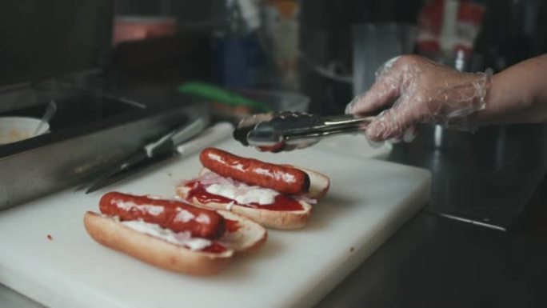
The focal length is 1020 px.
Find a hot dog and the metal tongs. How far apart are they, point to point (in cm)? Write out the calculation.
Hot dog: pixel (172, 232), depth ~ 90.5 cm
Metal tongs: pixel (294, 129), depth ~ 100.1 cm
Offset in the image plane ~ 14.5 cm
Depth offset = 100.1 - 90.5 = 9.6 cm
Straight-line distance = sqrt(offset in the image plane**2 + depth offset**2) = sqrt(14.5**2 + 9.6**2) = 17.4 cm
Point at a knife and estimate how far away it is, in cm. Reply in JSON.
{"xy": [149, 155], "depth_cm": 115.0}
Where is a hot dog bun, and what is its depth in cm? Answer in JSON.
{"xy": [173, 251], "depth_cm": 88.0}
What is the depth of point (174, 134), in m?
1.20
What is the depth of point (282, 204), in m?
0.98
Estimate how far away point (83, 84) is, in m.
1.31
